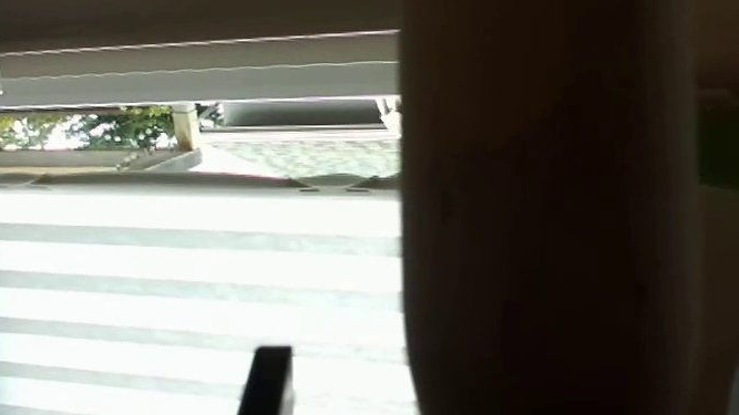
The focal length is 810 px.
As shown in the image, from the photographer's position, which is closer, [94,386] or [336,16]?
[336,16]

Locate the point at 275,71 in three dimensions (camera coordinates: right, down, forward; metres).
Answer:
(-0.087, -0.124, 0.760)

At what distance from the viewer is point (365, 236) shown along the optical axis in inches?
28.39

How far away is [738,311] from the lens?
0.60 metres

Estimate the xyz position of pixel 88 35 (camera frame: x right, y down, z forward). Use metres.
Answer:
(-0.235, -0.142, 0.689)

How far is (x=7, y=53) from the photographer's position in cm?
72.3

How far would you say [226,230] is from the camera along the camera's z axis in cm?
76.5

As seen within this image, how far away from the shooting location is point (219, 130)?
804 millimetres

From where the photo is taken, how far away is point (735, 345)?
607 mm

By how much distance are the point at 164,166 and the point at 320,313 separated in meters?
0.21

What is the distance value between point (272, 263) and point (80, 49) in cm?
24.9

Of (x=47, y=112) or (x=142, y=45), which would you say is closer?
(x=142, y=45)

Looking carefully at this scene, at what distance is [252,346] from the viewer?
31.11 inches

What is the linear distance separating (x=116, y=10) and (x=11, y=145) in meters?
0.30

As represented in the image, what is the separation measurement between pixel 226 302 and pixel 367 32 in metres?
0.31

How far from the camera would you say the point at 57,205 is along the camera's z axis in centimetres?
81.9

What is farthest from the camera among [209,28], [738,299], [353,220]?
[353,220]

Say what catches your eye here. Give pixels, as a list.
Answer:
- roller (552, 206)
